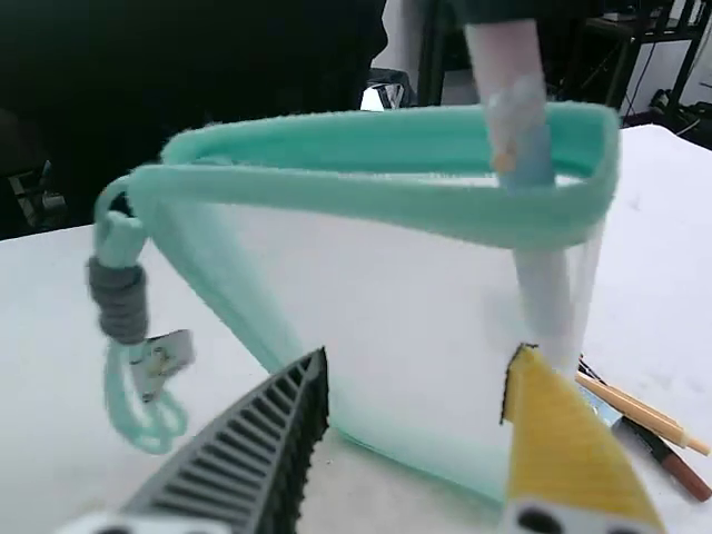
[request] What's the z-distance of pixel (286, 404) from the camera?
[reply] 10.8 centimeters
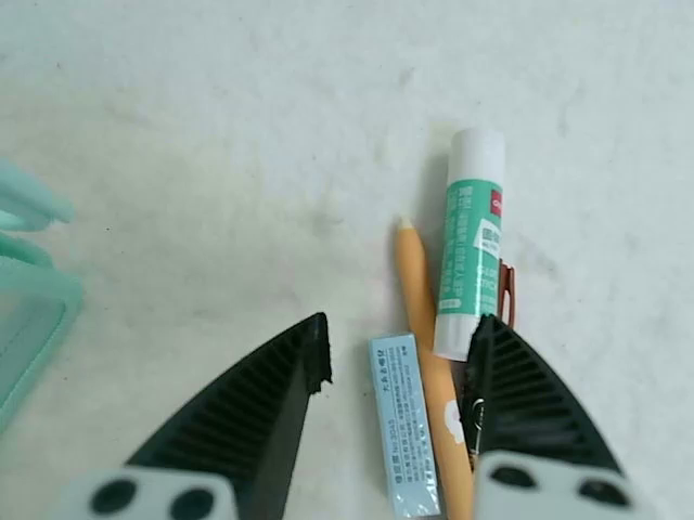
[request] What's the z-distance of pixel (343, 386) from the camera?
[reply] 19.3 centimeters
